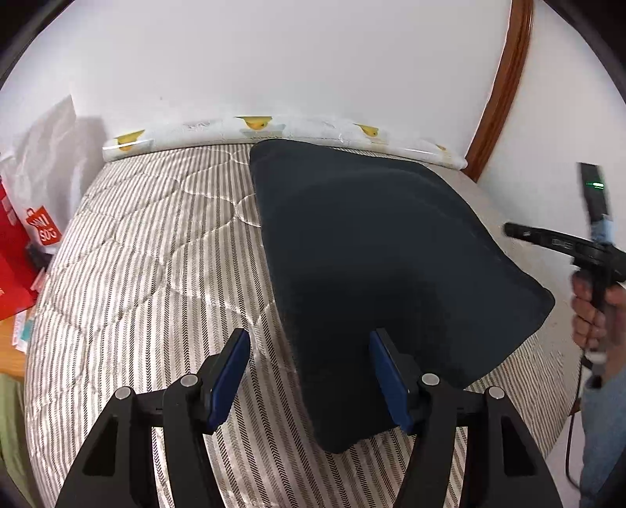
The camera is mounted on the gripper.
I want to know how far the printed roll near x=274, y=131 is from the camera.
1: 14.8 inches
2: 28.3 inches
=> 1
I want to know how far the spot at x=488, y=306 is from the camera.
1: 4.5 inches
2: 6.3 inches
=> 2
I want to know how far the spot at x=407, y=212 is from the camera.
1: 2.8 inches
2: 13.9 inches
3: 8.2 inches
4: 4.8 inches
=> 3
